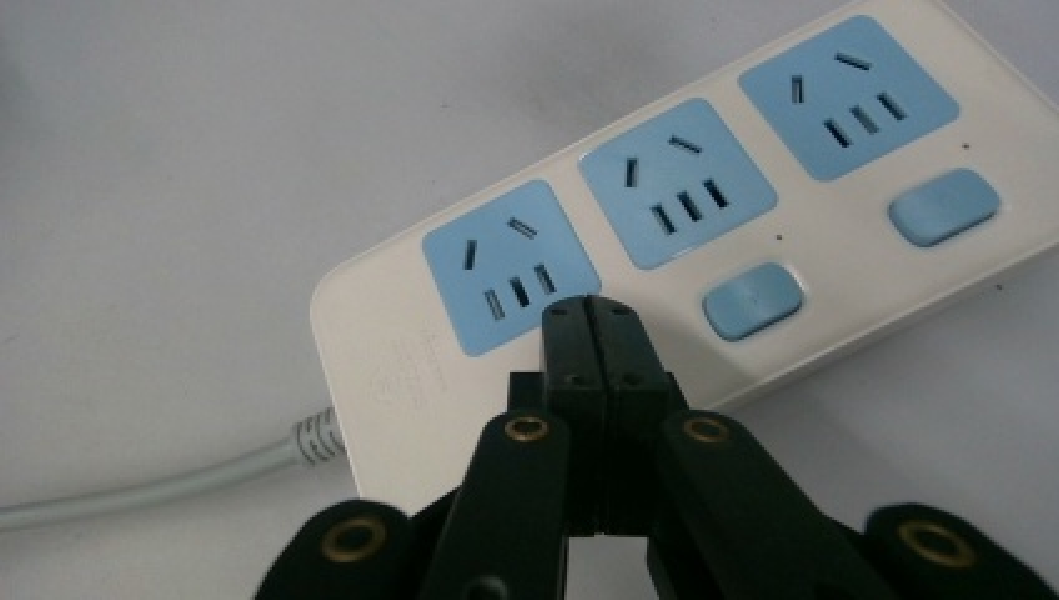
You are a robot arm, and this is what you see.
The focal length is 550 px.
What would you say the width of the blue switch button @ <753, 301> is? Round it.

0.01 metres

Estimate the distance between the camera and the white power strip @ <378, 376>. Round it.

0.12 metres

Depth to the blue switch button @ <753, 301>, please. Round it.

0.11 metres

